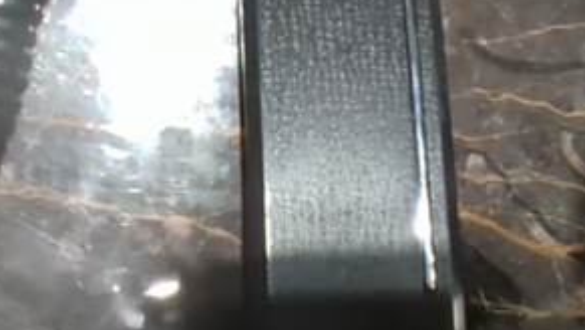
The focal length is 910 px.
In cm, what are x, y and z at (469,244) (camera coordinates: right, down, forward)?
(4.4, 2.0, 23.4)

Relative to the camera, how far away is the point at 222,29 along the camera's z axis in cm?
22.4

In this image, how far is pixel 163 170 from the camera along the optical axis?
222 mm

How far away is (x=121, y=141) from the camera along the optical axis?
22.1 centimetres

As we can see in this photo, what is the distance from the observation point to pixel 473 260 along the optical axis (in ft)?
0.767

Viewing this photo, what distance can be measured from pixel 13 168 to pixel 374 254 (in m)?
0.091

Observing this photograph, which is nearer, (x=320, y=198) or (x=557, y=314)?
(x=320, y=198)

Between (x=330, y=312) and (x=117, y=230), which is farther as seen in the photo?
(x=117, y=230)

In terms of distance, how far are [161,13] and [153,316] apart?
0.075 metres

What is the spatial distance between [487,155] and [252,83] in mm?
67

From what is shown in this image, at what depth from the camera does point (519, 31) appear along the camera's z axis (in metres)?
0.234

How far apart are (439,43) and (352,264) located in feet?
0.180

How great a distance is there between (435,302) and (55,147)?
9.7 cm

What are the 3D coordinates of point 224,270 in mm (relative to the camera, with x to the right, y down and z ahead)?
(-17, 26, 224)

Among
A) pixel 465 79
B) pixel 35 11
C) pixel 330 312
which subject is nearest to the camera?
pixel 330 312

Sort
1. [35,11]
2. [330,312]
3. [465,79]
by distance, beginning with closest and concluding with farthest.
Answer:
[330,312] → [35,11] → [465,79]

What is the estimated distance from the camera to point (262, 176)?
190mm

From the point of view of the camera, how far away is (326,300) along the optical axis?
18.6 centimetres

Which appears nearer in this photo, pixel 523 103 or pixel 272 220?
pixel 272 220

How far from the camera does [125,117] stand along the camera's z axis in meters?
0.221

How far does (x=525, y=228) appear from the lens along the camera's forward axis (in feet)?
0.773

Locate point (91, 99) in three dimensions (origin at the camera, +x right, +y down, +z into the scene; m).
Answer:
(-0.049, -0.016, 0.219)

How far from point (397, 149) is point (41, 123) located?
87 millimetres
